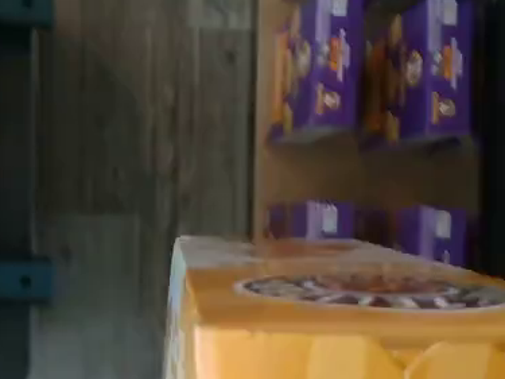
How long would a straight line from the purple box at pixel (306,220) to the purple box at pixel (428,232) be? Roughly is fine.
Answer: My estimate is 124 millimetres.
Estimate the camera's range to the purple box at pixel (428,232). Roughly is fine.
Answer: It's about 822 millimetres away.
